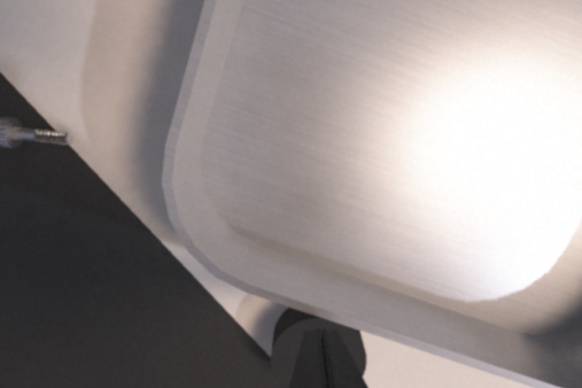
Distance from the claw tips to the bolt is estimated at 14.3cm.
The tray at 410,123 is positioned to the gripper's right.
Right now, the point at 125,320 is 10.3cm from the gripper tips.
The lateral move that lines the hand up with the point at 375,269 is 2.7cm right.
Along where the gripper points, the separation between its tips and the tray is 4.4cm.
In the end effector frame, the vertical misalignment between the approach axis and the tray is 7.2cm up.
